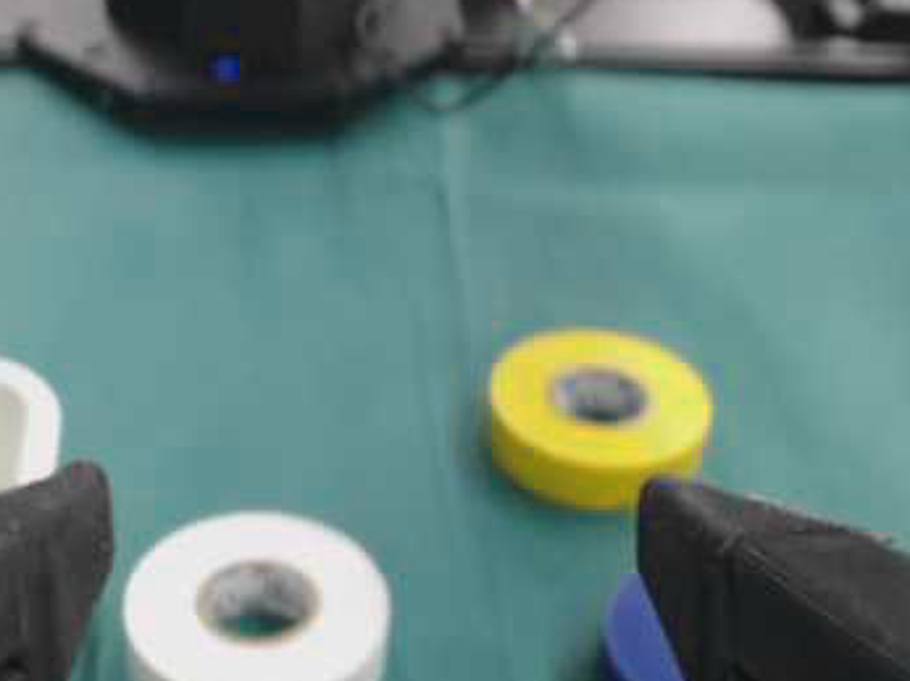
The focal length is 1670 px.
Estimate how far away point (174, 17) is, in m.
0.743
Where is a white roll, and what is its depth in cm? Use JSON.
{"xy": [256, 611], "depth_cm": 50.5}
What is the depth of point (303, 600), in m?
0.495
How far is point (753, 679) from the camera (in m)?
0.136
